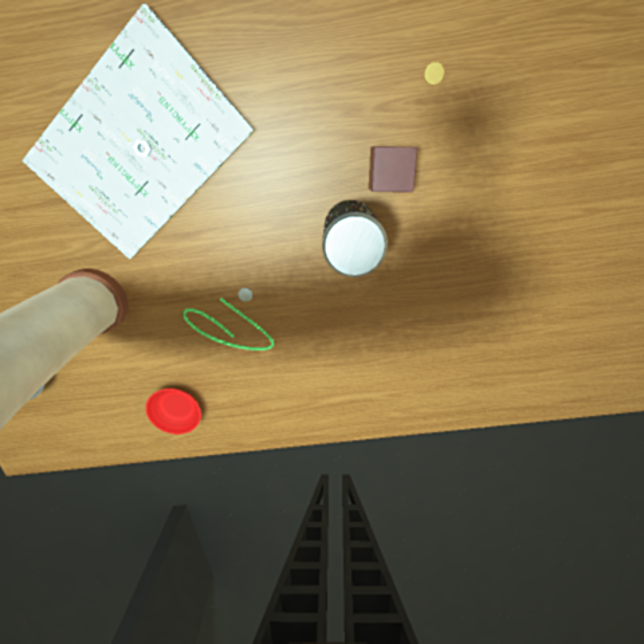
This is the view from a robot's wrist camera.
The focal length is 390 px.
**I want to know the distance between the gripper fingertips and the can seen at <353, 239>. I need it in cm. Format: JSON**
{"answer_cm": 28.4}

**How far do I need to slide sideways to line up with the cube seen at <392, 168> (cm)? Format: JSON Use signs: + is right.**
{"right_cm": 6.2}

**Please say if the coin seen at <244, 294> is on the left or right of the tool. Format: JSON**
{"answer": "left"}

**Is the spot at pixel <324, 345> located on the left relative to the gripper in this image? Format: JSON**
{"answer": true}

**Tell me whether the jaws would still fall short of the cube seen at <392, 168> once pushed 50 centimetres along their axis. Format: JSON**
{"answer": false}

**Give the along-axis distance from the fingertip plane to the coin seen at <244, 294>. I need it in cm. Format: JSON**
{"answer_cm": 39.7}

